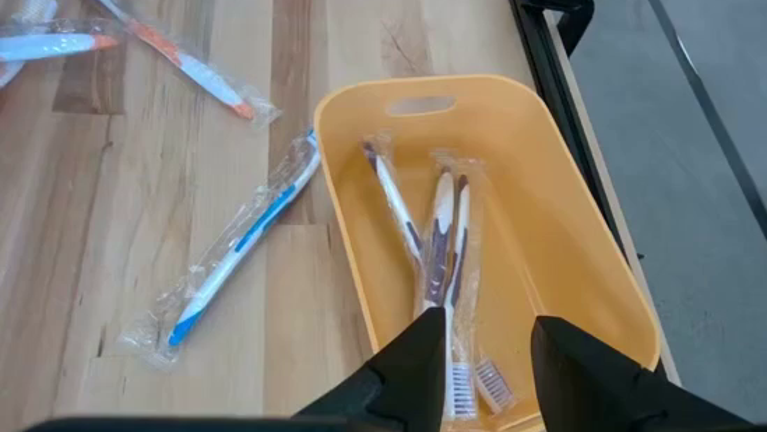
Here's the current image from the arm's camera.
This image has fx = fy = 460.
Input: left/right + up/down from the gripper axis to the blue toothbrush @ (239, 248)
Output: Move the gripper 138mm left and 41mm down.
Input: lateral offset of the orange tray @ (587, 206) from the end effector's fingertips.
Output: Maybe 71mm right.
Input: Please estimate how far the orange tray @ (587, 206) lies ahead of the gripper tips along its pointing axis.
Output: 161mm.
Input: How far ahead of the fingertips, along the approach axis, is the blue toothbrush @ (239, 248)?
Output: The blue toothbrush @ (239, 248): 163mm.
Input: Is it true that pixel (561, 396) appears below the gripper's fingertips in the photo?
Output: Yes.
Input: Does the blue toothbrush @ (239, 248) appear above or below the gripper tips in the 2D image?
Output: The blue toothbrush @ (239, 248) appears above the gripper tips in the 2D image.
